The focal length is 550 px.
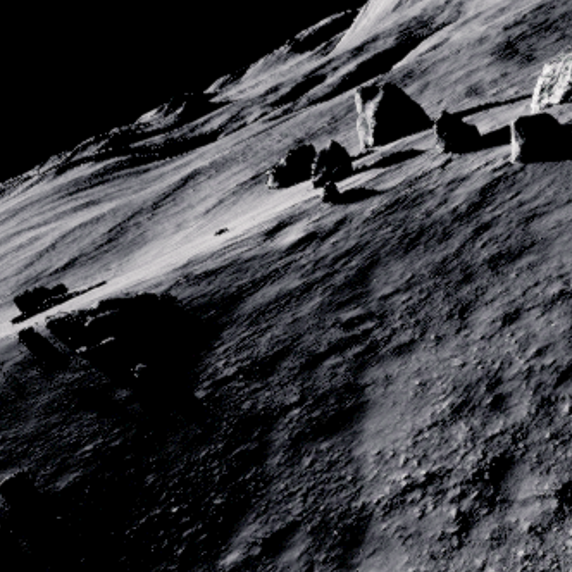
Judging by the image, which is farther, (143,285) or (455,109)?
(455,109)

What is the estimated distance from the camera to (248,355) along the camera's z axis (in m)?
12.5

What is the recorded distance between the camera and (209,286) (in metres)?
17.4

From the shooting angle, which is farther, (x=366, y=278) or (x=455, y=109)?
(x=455, y=109)

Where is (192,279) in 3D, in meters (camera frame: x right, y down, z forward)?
(-2.95, -0.16, 18.29)

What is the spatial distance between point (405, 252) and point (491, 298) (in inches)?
148

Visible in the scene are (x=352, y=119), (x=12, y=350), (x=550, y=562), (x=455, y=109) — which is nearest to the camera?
(x=550, y=562)

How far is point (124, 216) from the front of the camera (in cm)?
7461

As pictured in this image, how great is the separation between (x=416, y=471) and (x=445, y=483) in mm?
528

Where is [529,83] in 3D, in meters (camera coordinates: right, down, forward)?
(19.25, -15.86, 42.57)

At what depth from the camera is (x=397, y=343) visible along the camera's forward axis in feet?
35.6

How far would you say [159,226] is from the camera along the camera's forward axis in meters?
61.5

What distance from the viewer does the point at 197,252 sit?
74.2 feet

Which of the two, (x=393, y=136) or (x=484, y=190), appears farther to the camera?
(x=393, y=136)

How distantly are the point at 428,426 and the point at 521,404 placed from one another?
1.48 meters

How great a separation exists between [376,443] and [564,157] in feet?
36.5

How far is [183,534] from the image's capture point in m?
8.56

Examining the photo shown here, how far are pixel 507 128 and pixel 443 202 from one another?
7236 millimetres

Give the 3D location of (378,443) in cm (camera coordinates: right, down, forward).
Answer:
(152, 257, 871)

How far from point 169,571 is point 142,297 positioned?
34.0ft

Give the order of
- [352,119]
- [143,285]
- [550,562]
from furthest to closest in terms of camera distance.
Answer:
1. [352,119]
2. [143,285]
3. [550,562]

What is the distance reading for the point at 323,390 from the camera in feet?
34.3

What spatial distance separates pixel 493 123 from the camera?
27.7 meters
